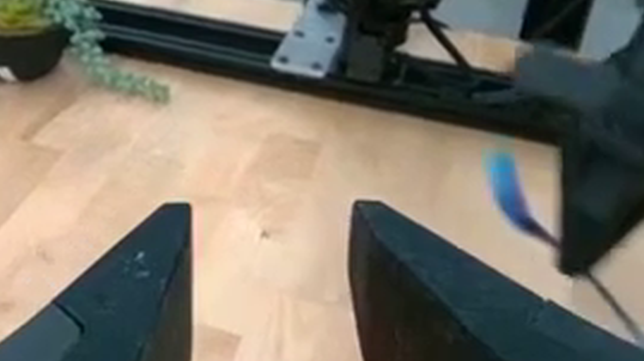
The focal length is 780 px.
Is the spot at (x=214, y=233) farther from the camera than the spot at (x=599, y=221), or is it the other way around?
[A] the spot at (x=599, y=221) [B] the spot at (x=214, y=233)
[B]
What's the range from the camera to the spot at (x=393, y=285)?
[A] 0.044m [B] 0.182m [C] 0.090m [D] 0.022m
[C]
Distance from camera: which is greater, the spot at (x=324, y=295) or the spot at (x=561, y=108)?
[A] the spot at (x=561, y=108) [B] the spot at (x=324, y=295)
[B]
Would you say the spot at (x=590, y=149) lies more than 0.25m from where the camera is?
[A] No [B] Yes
[B]
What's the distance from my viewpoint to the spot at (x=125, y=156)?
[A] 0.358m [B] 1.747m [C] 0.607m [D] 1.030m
[C]
